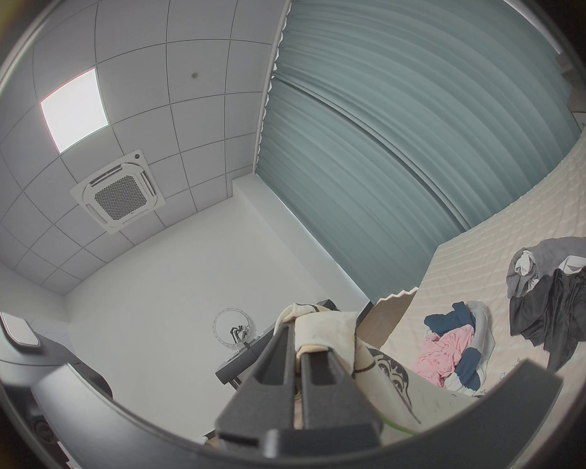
Estimate the distance between the camera and the point at 349,186. Approximately 1.60 m
How far does the point at 395,184 lie from the point of view of this shot? Approximately 1.23 m
Quick one: depth of the point at 280,217? Approximately 2.49 m
What's the camera's distance to the point at 315,196? Approximately 2.03 m
What's the camera depth reading for the point at 164,270? Approximately 2.01 m
